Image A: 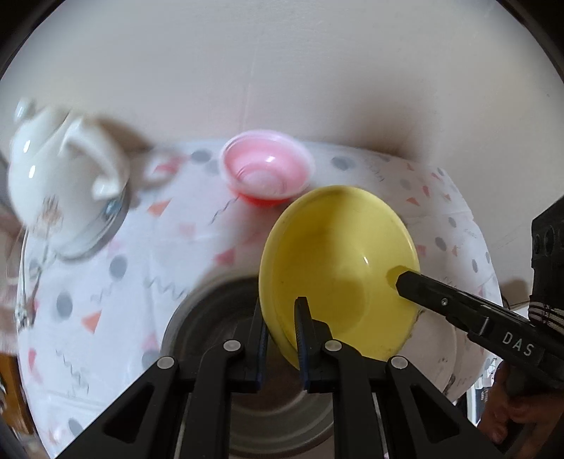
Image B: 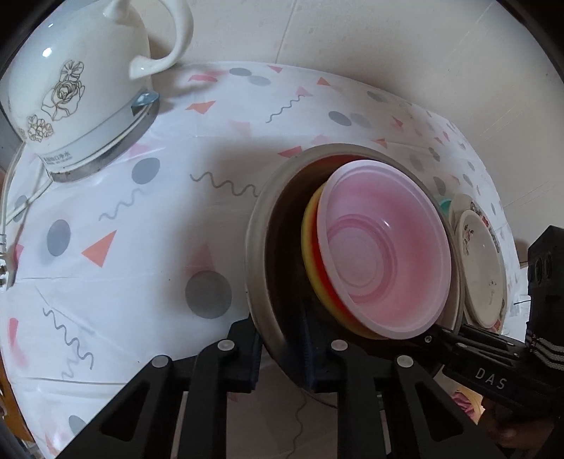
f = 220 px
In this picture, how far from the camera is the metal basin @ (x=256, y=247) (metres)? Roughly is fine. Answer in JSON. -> {"result_m": 0.10}
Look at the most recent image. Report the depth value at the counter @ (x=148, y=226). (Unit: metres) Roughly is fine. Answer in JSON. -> {"result_m": 0.13}
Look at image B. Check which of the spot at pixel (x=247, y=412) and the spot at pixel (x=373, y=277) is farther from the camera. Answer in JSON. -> {"result": "spot at pixel (x=373, y=277)"}
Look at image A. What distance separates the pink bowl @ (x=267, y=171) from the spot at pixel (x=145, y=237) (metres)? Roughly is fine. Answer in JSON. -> {"result_m": 0.19}
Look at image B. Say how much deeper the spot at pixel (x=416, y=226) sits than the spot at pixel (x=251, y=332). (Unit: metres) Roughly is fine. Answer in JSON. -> {"result_m": 0.06}
